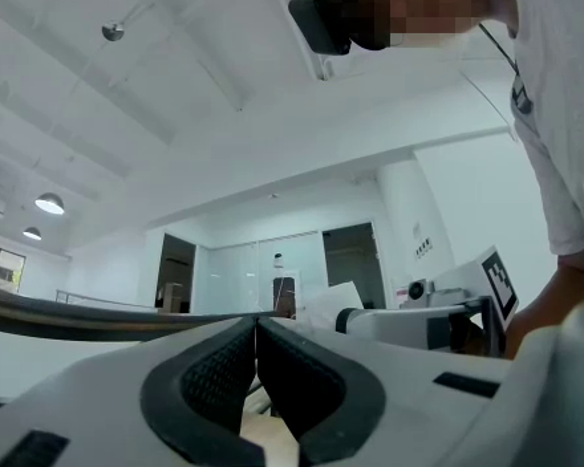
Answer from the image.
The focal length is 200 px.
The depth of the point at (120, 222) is 3.3 meters.
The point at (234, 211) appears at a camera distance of 5.2 meters.
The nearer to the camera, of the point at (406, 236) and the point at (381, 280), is the point at (406, 236).
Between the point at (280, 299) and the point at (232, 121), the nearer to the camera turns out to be the point at (280, 299).
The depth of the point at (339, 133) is 2.2 meters.
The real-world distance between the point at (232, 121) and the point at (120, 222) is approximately 3.1 meters.
